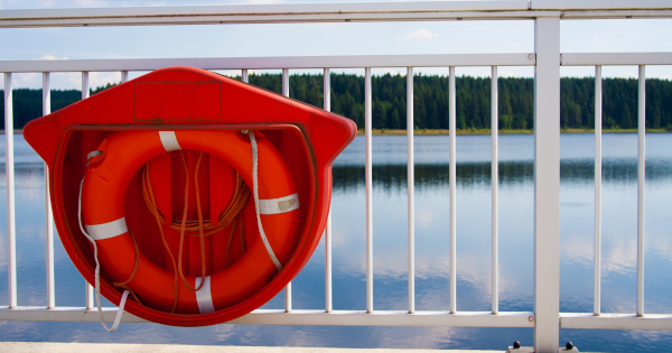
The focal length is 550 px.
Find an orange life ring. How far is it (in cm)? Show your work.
Pixel: (149, 273)
Edge pixels: (82, 200), (297, 233)
Apparent size = √((297 − 82)² + (233 − 200)²) = 218 px
Physical size ≈ 73.7 cm
Depth = focal length × physical size ÷ apparent size = 550 × 73.7 ÷ 218 = 185.9 cm
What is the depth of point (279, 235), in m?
1.861
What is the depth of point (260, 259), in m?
1.882
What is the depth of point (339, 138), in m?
1.788
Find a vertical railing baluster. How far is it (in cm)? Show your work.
Pixel: (597, 193)
Edge pixels: (597, 65), (597, 314)
Apparent size = 314 − 65 = 249 px
Physical size ≈ 88.0 cm
Depth = focal length × physical size ÷ apparent size = 550 × 88.0 ÷ 249 = 194.4 cm
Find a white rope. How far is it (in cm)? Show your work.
Pixel: (98, 263)
Edge pixels: (86, 156), (113, 331)
Apparent size = √((113 − 86)² + (331 − 156)²) = 177 px
Physical size ≈ 59.4 cm
Depth = focal length × physical size ÷ apparent size = 550 × 59.4 ÷ 177 = 184.6 cm
